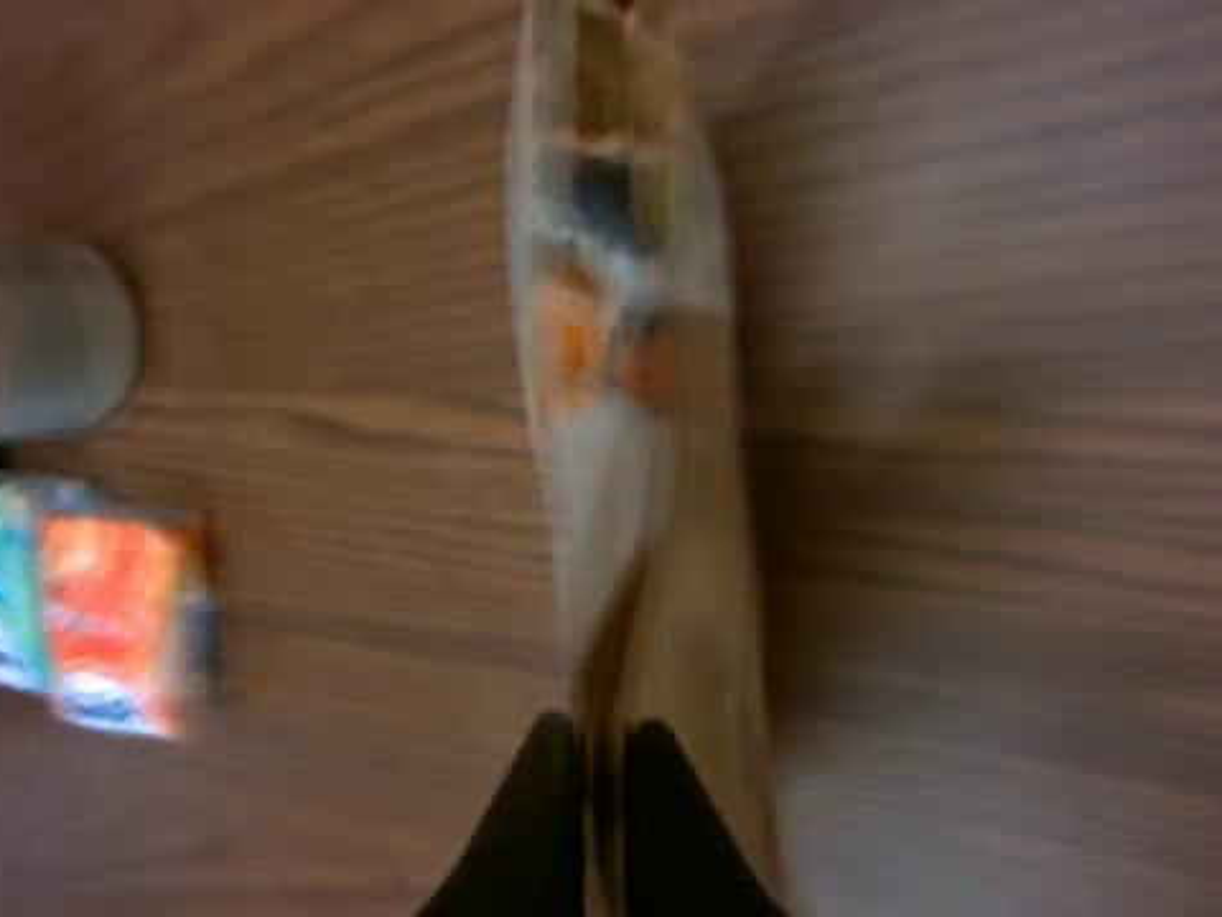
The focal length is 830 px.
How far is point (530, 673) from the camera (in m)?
0.246
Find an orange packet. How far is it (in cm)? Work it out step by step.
Pixel: (120, 564)
Edge pixels: (123, 518), (123, 732)
Apparent span = 732 - 518 = 214 px
Actual span: about 7.5 cm
Distance from the camera = focal length * actual span / apparent span = 830 * 7.5 / 214 = 29.1 cm
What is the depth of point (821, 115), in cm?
19.8
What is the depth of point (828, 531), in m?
0.209
